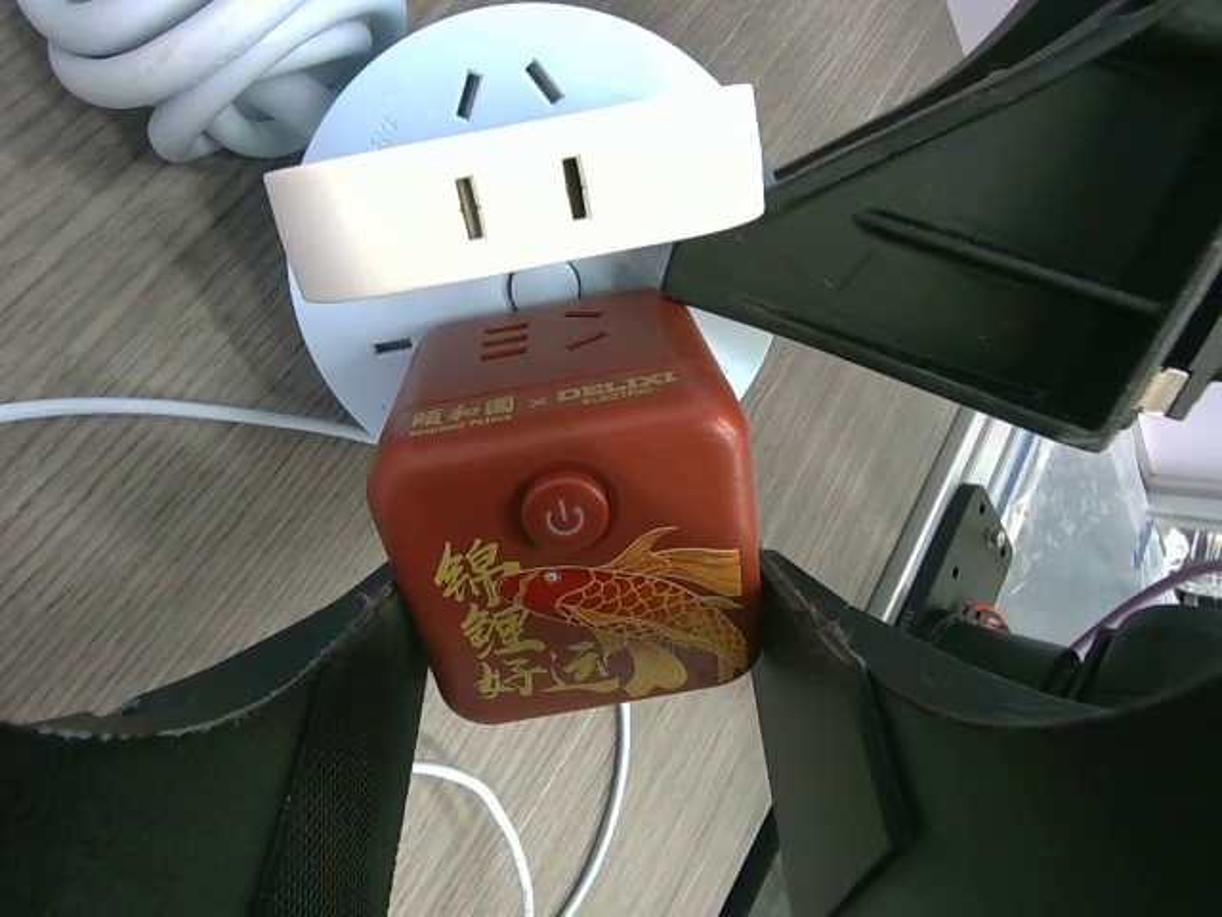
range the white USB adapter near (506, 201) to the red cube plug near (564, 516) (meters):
0.046
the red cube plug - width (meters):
0.054
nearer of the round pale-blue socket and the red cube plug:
red cube plug
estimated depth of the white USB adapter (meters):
0.108
